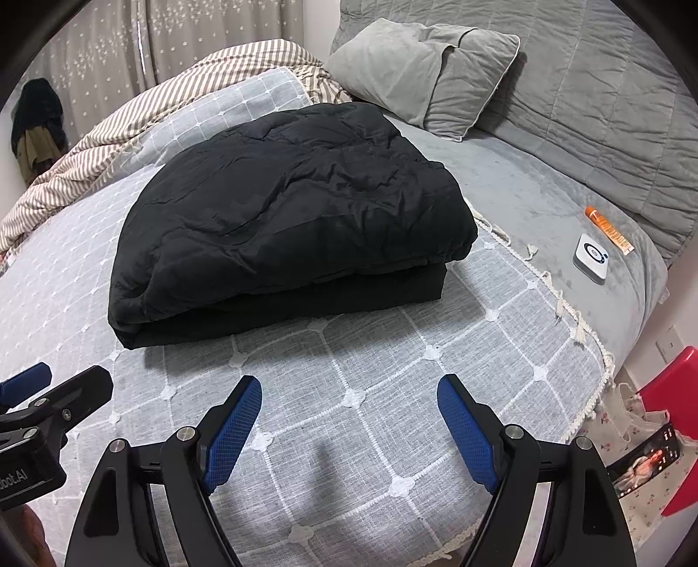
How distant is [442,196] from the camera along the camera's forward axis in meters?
0.15

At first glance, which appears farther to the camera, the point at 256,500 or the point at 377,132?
the point at 377,132

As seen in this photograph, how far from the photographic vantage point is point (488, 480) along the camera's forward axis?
0.198 ft

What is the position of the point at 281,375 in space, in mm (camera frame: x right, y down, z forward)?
(-53, 51, 190)

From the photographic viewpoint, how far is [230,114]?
0.54 meters

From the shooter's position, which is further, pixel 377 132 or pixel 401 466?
pixel 377 132

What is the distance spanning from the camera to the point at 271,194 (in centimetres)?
15.2

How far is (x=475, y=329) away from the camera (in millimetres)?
210

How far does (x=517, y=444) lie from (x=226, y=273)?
0.526 feet

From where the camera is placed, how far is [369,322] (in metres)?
0.22

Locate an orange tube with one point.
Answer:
[609, 229]

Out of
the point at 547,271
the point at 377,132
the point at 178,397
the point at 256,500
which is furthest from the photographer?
the point at 547,271

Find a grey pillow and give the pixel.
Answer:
[419, 70]

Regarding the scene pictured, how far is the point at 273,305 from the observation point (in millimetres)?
188

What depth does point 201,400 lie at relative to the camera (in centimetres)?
17.6

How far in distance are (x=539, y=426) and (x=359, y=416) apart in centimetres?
14.0

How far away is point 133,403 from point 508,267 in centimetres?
39.2

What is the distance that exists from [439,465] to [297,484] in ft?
0.30

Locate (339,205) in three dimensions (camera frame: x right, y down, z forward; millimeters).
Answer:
(-8, -58, 147)
